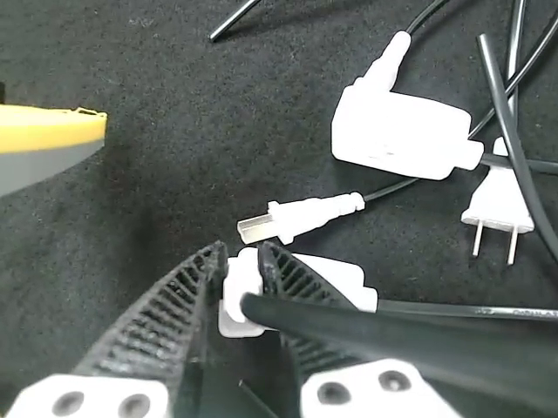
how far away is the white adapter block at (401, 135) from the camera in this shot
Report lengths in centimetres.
14.7 cm
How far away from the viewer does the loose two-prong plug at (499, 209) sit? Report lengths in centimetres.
15.2 cm
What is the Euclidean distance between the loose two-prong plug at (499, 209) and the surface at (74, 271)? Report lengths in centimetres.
18.4 cm
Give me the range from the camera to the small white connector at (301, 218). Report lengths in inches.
6.2 in
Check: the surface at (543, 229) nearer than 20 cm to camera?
Yes
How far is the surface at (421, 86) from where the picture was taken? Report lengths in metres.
0.177 m
